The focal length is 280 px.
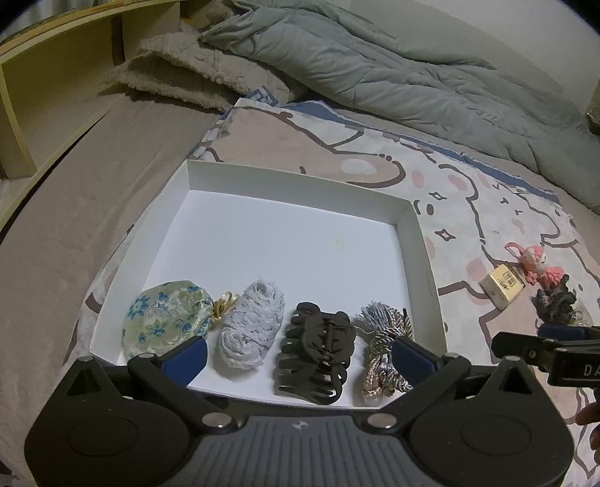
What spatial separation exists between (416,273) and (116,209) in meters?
0.428

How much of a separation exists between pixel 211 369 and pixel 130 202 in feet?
0.955

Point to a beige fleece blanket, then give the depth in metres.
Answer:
(176,71), 0.503 metres

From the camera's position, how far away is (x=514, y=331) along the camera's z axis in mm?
308

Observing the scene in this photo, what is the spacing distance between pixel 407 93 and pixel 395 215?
1.600ft

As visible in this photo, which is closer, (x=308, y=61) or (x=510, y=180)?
(x=308, y=61)

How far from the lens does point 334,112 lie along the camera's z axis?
1.829ft

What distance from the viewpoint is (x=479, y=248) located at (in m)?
0.390

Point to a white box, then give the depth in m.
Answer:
(415, 228), 0.342 m

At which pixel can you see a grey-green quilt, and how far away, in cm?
(375, 63), 60.4 cm

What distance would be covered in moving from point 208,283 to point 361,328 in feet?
0.549

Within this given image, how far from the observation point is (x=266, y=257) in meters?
0.322

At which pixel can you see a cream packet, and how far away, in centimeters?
[503,286], 31.8 centimeters

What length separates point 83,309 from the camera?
0.227 meters

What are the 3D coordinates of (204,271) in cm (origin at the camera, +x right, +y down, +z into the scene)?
(-10.6, -0.2, 29.7)

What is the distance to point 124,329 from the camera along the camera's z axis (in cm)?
22.1

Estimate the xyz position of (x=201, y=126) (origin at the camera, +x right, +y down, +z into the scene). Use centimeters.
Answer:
(-20.7, -31.0, 50.8)

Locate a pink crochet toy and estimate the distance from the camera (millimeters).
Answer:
(540,264), 358 millimeters

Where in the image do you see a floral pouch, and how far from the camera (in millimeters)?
[164,318], 225 millimeters

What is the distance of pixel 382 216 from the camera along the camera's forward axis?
38.3 centimetres

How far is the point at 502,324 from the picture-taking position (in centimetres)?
31.1

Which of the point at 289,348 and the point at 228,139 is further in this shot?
the point at 228,139
